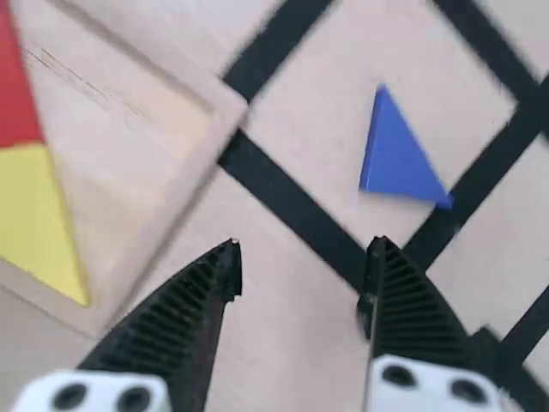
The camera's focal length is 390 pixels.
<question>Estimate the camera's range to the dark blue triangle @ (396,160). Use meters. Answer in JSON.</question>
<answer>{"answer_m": 0.183}</answer>
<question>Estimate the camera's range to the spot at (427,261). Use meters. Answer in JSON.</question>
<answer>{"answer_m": 0.199}</answer>
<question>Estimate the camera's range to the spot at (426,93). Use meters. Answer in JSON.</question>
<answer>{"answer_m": 0.192}</answer>
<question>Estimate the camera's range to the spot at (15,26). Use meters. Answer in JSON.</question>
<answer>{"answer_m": 0.162}</answer>
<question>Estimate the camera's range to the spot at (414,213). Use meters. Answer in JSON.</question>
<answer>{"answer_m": 0.196}</answer>
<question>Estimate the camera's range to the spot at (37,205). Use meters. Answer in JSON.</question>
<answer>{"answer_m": 0.167}</answer>
